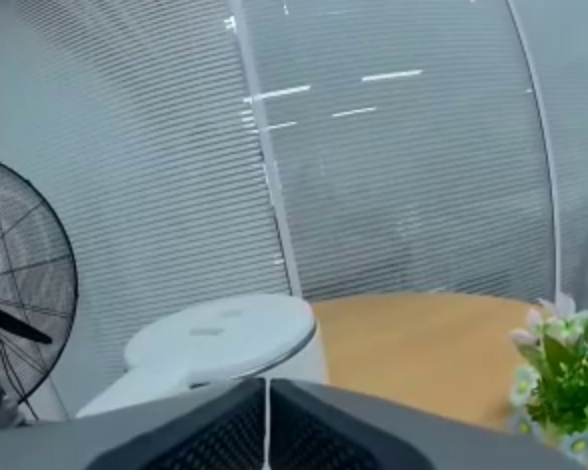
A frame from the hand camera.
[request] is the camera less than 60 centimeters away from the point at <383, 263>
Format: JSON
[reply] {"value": false}
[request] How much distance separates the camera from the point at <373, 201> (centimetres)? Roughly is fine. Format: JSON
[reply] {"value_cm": 94}
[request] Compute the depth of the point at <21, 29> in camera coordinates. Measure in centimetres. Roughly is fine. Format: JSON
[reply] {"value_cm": 73}
